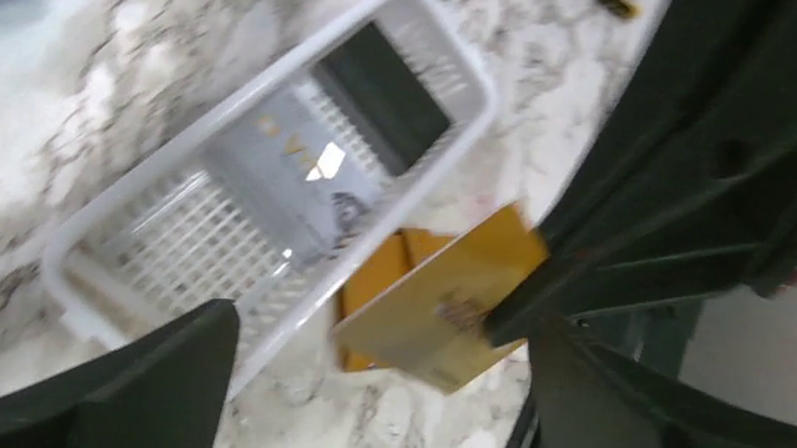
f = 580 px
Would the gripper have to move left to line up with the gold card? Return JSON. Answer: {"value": false}
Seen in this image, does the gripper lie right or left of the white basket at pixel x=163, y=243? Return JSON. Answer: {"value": "right"}
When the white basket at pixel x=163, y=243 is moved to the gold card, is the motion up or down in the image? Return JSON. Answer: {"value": "down"}
